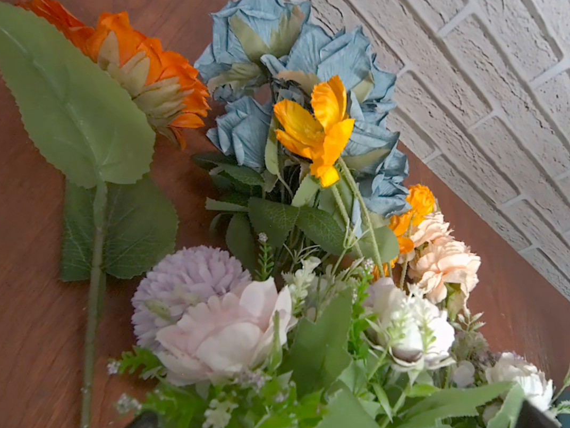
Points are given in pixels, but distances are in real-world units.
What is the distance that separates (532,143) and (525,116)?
51 mm

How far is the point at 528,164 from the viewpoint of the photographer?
1.670 feet

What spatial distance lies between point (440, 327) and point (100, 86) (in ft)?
0.68

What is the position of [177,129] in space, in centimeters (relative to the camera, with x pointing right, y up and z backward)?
(-7.4, 5.6, -27.3)

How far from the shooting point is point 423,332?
174 millimetres

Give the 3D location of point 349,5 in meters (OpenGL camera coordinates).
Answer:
(0.078, 0.227, -0.414)

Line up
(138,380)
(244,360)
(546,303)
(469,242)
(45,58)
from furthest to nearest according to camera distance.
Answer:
(546,303)
(469,242)
(138,380)
(45,58)
(244,360)

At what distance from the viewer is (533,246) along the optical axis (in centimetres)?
63.6

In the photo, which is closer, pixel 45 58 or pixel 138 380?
pixel 45 58

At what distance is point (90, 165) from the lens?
8.41 inches

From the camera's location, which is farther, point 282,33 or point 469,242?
point 469,242

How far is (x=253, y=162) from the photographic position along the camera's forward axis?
0.842 feet

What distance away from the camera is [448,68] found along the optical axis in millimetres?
437

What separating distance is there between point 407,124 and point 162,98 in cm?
38.4

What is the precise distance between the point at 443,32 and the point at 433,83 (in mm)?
63

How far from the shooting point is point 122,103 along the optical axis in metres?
0.19

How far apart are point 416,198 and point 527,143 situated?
11.87 inches

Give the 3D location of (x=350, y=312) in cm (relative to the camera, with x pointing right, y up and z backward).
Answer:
(3.2, -4.4, -16.7)

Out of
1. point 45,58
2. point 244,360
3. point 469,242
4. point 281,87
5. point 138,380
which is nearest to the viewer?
point 244,360

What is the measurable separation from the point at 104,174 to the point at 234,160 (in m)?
0.08

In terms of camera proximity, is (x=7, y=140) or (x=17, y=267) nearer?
(x=17, y=267)

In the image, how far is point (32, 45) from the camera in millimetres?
184

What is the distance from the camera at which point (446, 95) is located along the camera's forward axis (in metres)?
0.46
